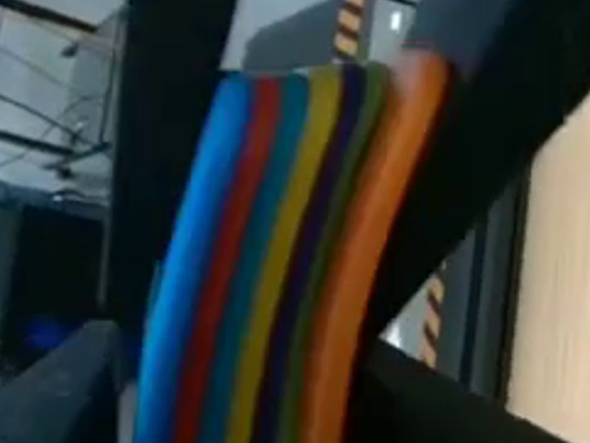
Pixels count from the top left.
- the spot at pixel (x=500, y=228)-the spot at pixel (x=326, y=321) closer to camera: The spot at pixel (x=326, y=321).
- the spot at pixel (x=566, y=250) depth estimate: 38.7cm.
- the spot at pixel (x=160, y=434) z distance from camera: 6.8cm.
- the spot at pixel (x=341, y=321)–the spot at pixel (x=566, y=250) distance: 33.8cm.
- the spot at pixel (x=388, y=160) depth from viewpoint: 7.3cm.
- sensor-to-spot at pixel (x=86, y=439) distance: 7.3cm.
